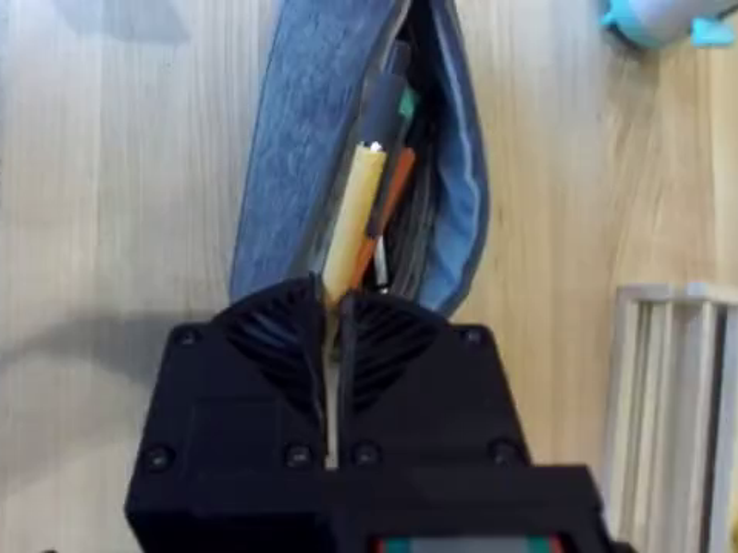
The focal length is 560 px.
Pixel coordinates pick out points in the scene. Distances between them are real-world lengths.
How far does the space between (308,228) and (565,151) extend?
0.223 m

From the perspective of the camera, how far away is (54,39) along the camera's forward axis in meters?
0.283

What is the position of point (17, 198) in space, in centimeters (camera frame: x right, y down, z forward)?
(-17.9, -4.0, 27.3)

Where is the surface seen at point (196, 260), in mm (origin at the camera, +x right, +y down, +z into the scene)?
(-95, -9, 301)

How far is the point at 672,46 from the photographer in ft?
1.389

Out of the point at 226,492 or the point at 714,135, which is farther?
the point at 714,135

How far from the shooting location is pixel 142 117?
29.6 cm

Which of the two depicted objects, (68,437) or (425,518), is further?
(68,437)

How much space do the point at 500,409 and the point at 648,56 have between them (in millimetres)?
383

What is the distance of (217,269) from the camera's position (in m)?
0.305

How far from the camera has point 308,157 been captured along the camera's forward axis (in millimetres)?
249

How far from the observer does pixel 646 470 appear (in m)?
0.375

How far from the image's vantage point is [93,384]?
0.280 m

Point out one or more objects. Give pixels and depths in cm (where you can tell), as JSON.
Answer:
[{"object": "orange pen", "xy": [394, 189]}, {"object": "yellow-tan pen", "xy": [352, 217], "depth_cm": 19.8}, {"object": "bag", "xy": [299, 140], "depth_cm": 25.4}, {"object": "wooden rack", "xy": [675, 386], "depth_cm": 37.4}]

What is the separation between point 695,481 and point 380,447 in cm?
31.6

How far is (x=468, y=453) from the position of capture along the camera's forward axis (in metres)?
0.117

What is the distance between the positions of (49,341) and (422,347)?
0.216m

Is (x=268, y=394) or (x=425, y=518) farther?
(x=268, y=394)
